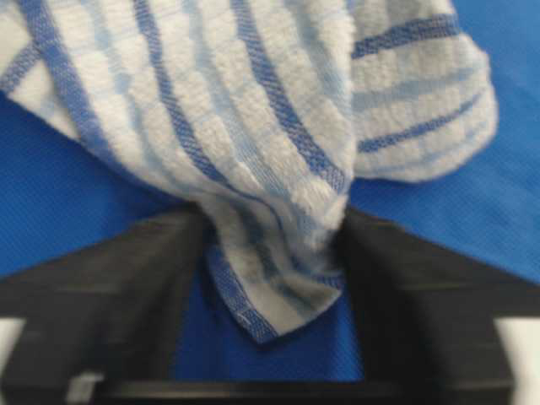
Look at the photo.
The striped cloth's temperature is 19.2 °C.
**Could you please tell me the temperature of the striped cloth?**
19.2 °C

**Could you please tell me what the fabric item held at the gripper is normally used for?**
It is normally used for drying or wiping things.

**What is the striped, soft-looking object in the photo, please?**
It is a towel.

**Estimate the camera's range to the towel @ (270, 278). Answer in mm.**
~144 millimetres

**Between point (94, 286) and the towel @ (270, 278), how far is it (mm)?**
~59 millimetres

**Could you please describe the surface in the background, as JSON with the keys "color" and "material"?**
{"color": "blue", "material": "fabric"}

